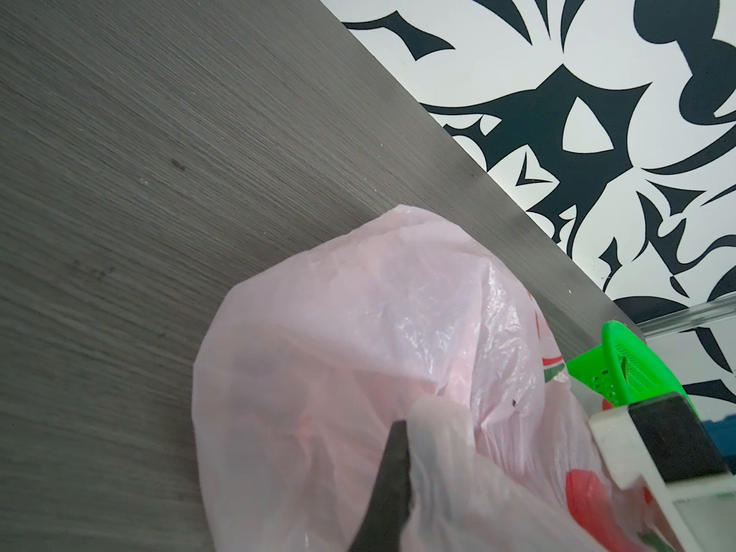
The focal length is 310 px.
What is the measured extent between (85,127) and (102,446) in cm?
16.4

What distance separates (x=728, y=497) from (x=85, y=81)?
397 mm

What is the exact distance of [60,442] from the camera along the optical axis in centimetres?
14.7

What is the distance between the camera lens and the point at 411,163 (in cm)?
39.1

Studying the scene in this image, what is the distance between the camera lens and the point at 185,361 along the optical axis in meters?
0.180

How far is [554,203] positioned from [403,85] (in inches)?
14.27

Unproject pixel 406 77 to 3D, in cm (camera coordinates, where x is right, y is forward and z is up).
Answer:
(6.4, 48.0, 29.8)

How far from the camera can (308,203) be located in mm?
271

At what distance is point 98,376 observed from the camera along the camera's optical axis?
16.0 centimetres

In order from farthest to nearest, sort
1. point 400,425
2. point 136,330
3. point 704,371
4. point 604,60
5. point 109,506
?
point 704,371 → point 604,60 → point 136,330 → point 109,506 → point 400,425

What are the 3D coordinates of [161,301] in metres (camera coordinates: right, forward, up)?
(-0.110, 0.185, -0.012)

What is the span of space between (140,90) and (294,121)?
0.370 feet

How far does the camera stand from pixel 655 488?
127mm

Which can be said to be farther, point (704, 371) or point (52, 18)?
point (704, 371)

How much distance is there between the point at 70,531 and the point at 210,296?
10.3cm

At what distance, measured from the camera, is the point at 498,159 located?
539mm

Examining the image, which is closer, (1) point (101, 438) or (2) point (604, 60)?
(1) point (101, 438)

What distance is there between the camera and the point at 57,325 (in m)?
0.160

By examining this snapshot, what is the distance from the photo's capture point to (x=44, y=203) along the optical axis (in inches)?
6.88

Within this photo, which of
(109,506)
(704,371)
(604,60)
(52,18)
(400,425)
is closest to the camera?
(400,425)

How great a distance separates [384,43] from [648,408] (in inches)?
20.27

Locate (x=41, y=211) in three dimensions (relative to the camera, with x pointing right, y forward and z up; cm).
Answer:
(-15.8, 17.3, 3.0)

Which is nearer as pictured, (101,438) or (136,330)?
(101,438)
